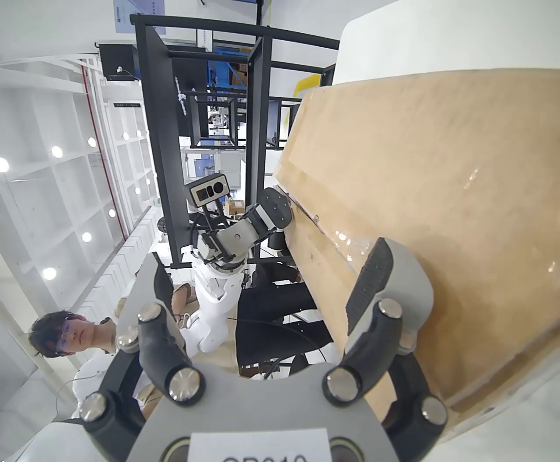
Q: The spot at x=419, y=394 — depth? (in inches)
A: Somewhere near 2.5 in.
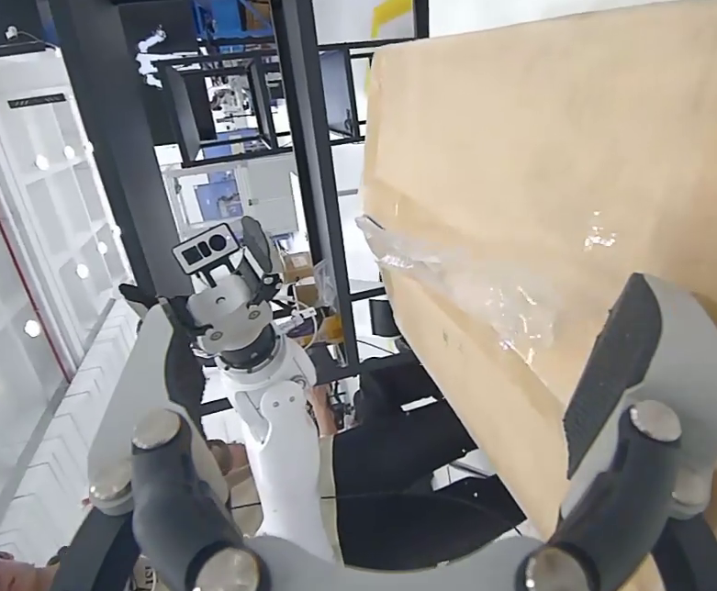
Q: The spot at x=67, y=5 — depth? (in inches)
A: Somewhere near 22.3 in.
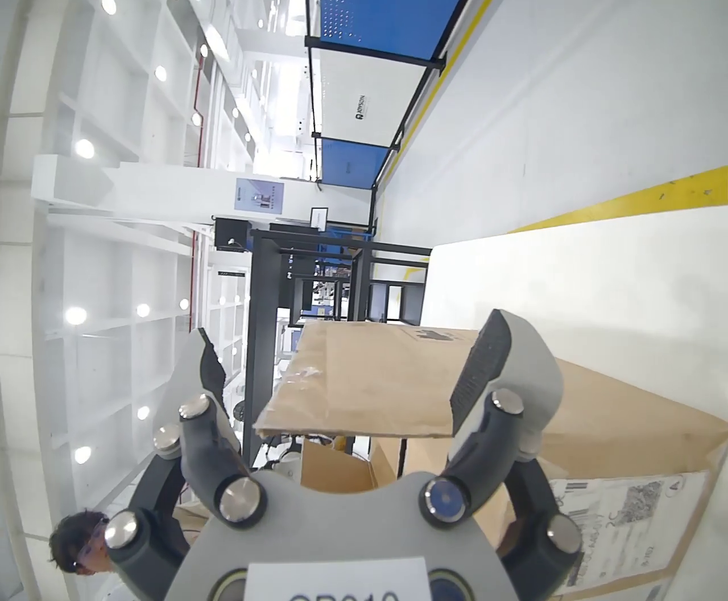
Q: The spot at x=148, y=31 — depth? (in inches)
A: Somewhere near 131.4 in.
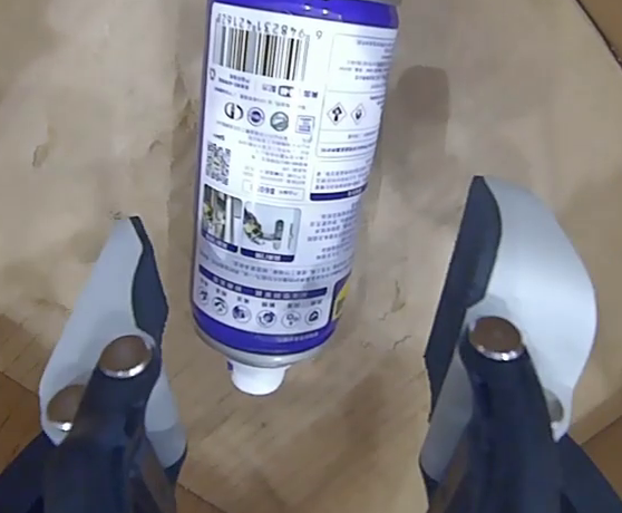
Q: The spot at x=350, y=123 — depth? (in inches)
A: Somewhere near 4.5 in.
